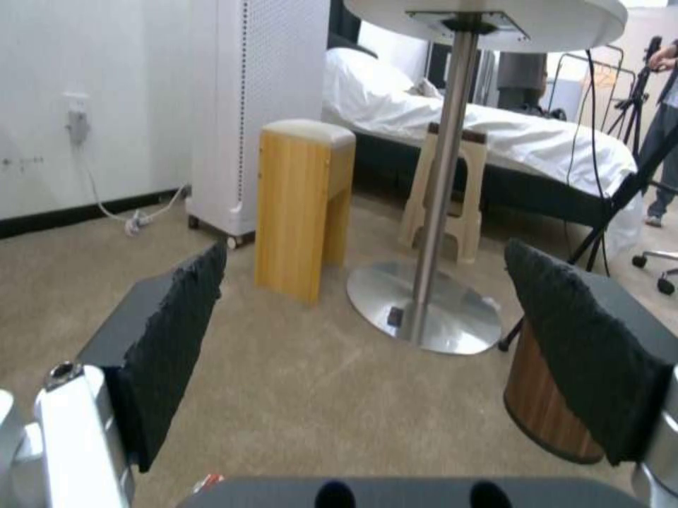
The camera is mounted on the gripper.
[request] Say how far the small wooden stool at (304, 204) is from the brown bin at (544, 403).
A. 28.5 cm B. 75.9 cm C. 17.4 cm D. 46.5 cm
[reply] B.
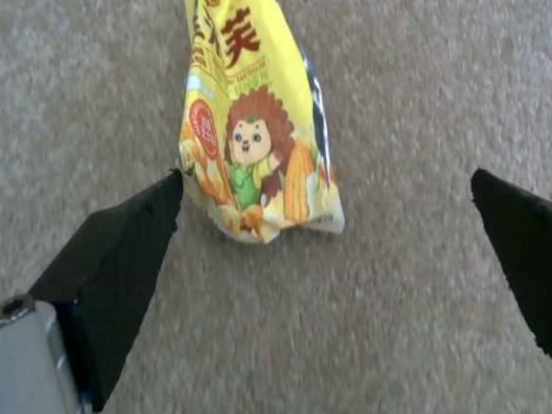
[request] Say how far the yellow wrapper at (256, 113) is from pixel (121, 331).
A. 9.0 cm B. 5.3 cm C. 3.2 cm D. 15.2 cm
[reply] A.
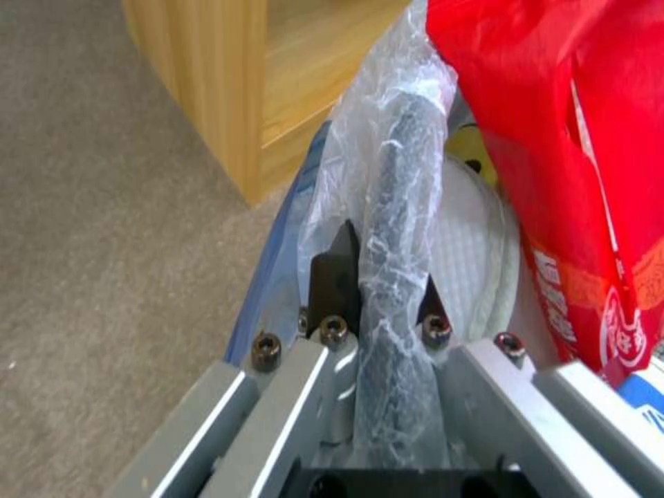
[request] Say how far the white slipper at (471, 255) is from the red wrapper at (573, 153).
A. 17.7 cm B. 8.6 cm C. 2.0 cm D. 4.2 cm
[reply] D.
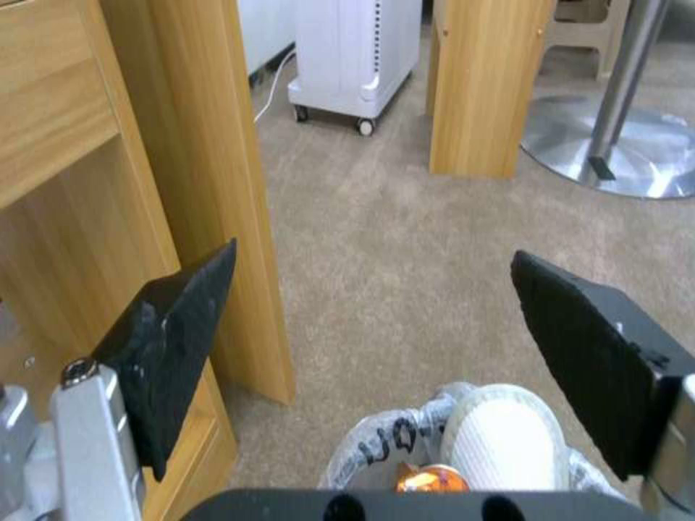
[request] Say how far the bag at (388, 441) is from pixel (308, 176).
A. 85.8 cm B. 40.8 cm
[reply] A.
